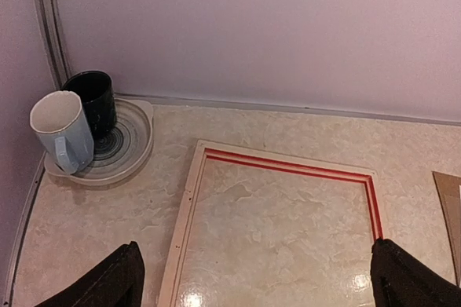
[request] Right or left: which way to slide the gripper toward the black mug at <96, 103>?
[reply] left
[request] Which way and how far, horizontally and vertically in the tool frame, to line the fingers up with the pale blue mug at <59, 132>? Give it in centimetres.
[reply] 24.5 cm left, then 5.2 cm down
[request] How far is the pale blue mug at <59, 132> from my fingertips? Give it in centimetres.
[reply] 31.9 cm
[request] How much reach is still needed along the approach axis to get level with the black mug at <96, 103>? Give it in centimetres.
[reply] 29.3 cm
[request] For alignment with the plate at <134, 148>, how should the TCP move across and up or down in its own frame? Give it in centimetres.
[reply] 19.5 cm left, then 14.0 cm down
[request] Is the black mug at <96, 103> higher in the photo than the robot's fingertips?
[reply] yes
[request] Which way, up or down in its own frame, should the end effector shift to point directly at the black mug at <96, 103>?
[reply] down
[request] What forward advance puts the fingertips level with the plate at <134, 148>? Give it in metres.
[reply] 0.311 m
